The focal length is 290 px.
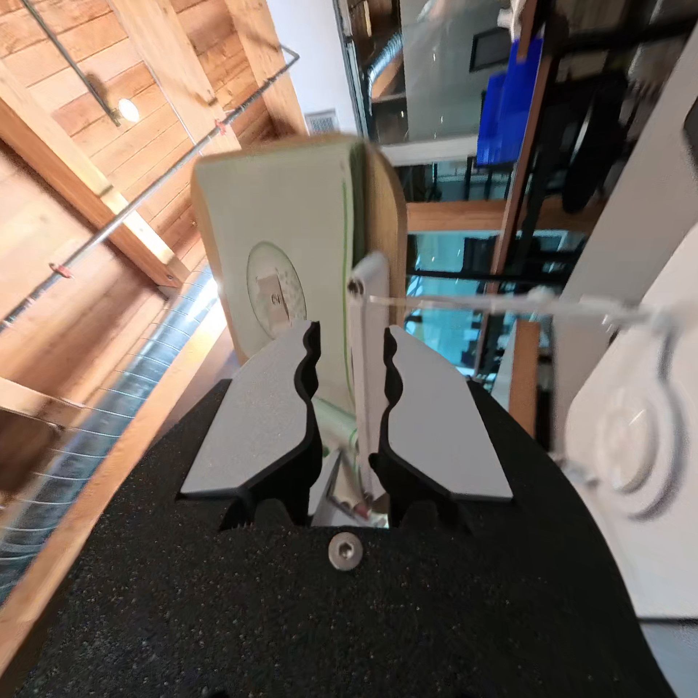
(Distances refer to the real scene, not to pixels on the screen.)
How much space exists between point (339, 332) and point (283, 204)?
9.0cm

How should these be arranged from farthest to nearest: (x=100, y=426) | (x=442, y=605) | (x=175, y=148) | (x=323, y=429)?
1. (x=175, y=148)
2. (x=100, y=426)
3. (x=323, y=429)
4. (x=442, y=605)

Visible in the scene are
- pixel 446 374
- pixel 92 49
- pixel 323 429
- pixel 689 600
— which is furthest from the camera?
pixel 92 49

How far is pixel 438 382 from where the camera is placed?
93mm

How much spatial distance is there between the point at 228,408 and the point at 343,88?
4075 millimetres

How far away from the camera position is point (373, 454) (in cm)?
22.9

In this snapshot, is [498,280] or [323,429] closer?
[323,429]

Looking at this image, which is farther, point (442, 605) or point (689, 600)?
point (689, 600)

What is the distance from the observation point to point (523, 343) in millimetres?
430

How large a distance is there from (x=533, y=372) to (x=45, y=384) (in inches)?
111.87

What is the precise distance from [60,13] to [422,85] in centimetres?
276.4

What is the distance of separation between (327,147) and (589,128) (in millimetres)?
2071

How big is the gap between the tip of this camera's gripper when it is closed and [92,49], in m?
3.202

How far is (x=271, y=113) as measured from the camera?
3.430 m

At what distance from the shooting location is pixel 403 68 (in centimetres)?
303.0

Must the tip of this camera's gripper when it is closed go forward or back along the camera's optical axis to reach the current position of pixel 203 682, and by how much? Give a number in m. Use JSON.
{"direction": "back", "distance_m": 0.106}

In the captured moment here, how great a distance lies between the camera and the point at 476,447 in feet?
0.236

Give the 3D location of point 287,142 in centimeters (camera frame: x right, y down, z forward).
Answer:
(-3.6, -12.0, 17.1)

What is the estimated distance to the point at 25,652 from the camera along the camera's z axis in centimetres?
168.3

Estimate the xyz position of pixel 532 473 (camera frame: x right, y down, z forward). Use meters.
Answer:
(0.042, 0.028, 0.066)

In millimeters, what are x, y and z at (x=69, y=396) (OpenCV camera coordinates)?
(-2047, 348, 2149)

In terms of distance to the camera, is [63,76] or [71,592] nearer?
[71,592]

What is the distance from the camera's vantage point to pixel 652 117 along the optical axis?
233 mm

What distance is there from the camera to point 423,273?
184.1 centimetres

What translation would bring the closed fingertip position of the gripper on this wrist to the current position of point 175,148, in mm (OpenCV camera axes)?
(-1513, -1734, 2403)

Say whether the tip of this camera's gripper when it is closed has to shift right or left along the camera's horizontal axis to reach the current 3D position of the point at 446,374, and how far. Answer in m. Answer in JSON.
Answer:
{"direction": "right", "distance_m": 0.032}

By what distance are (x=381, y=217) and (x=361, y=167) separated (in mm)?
26
